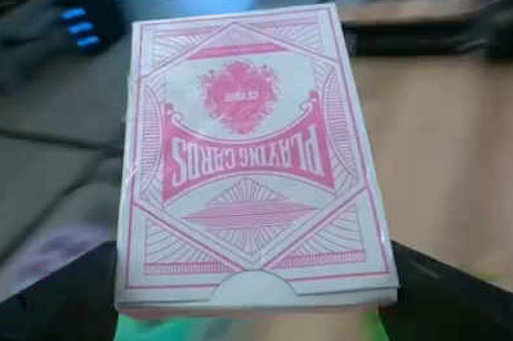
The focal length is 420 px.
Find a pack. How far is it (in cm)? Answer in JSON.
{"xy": [249, 157], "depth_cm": 10.9}
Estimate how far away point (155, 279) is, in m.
0.097
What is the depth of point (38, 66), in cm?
375.9
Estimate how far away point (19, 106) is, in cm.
318.1
